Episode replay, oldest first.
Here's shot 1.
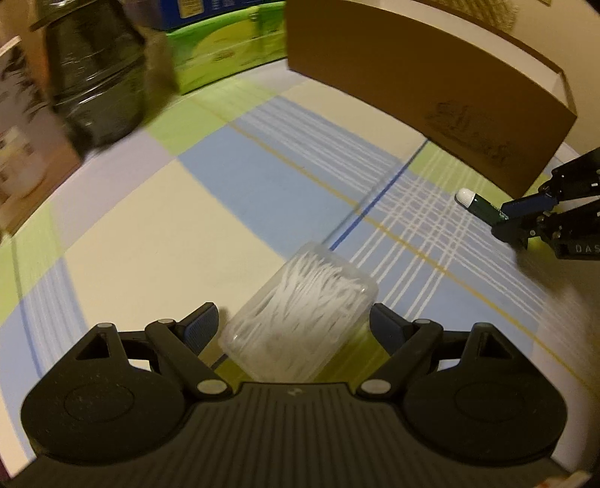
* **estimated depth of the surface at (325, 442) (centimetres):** 4.3
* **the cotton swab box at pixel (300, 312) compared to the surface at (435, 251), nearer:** cotton swab box at pixel (300, 312)
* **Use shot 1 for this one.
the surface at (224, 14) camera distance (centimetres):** 25.9
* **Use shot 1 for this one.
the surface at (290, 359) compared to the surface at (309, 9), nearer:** surface at (290, 359)
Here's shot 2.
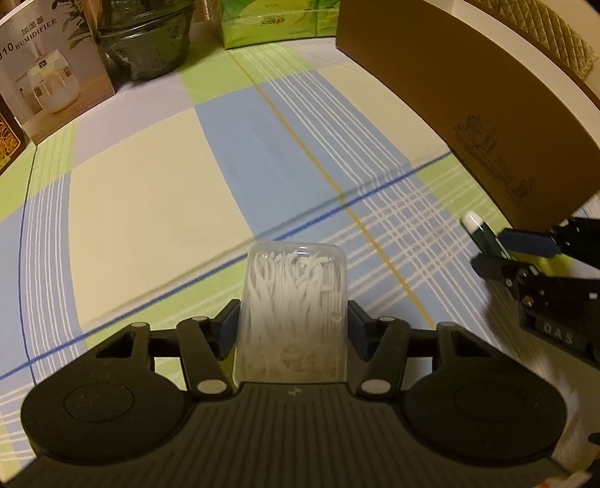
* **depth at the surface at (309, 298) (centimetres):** 13.7
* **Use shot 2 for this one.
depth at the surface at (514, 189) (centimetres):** 18.1
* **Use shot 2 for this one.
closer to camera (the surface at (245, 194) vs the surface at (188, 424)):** surface at (188, 424)
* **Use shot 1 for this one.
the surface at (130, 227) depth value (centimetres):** 20.5
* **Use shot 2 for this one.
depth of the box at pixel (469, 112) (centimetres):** 19.1
